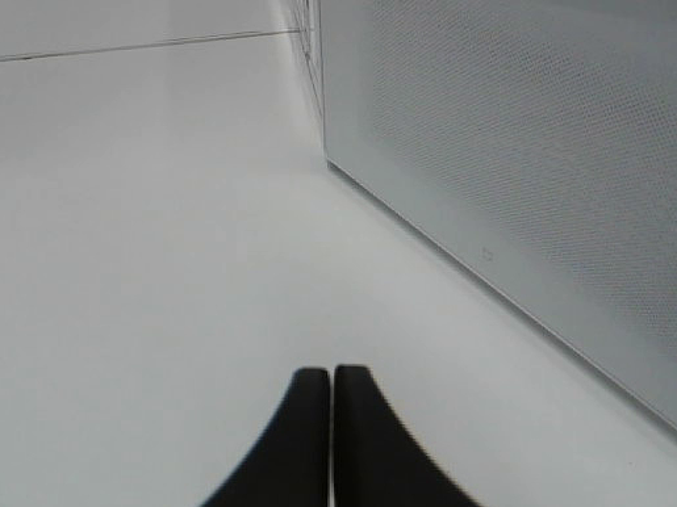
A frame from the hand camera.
what is distance of the microwave at column 568, row 181 to the camera
Report lengths in centimetres.
About 35cm
Point column 600, row 351 is how far from the camera? Report lengths in centimetres.
About 40cm
Which one is farther, camera-wise: point column 650, row 93 or point column 598, row 380?
Point column 598, row 380
How far does point column 406, row 455 lie from the point of view of this shot? Report lengths in centimetres.
About 9cm
